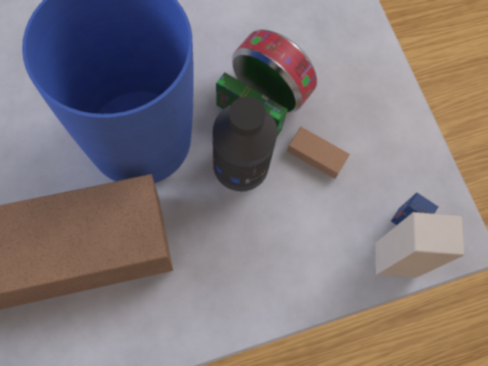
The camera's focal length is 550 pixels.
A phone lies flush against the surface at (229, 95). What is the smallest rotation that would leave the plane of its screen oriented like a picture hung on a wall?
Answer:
1 deg
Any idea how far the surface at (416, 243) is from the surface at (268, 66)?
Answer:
20.7 cm
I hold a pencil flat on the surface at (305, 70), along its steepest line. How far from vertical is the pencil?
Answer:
45 deg
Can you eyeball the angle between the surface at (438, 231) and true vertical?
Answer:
90 deg
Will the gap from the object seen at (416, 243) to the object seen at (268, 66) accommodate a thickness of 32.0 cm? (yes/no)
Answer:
No
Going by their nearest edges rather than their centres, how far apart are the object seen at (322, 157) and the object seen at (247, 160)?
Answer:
2.1 cm
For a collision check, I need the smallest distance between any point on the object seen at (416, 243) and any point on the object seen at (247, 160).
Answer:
12.5 cm
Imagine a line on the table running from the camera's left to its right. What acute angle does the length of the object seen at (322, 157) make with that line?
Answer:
31 deg
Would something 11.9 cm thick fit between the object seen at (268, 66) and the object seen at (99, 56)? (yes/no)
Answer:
No
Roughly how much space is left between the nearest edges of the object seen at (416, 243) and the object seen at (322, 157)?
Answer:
7.5 cm
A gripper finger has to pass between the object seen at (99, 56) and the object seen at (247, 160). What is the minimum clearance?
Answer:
2.1 cm
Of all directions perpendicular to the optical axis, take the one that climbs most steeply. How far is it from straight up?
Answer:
71 deg
